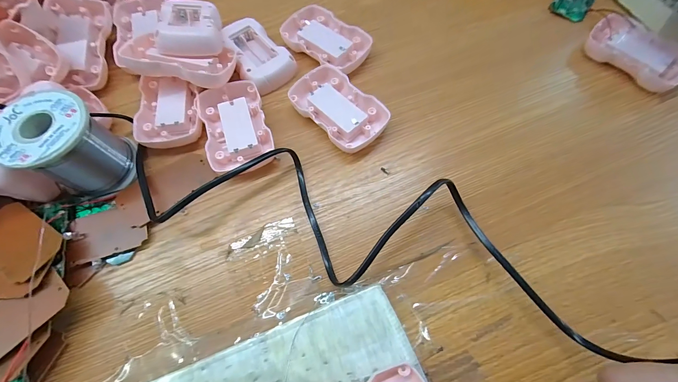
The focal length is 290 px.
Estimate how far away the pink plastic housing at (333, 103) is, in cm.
26.5
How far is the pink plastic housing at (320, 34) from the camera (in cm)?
29.5
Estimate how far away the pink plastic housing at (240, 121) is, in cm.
25.8
